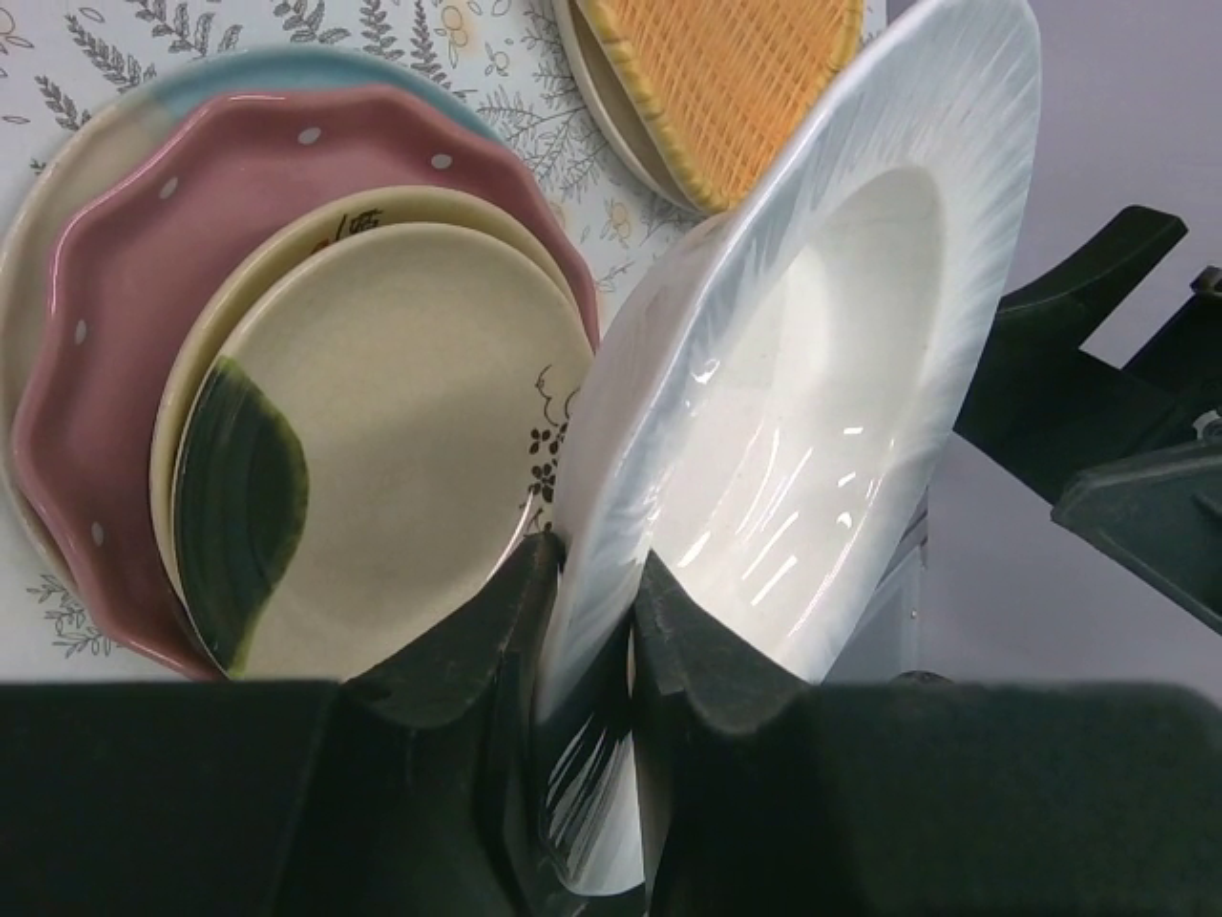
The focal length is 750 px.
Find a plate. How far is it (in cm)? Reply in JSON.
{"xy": [375, 428], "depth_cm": 22.0}
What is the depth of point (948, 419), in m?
0.214
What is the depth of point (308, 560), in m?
0.211
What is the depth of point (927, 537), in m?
0.700
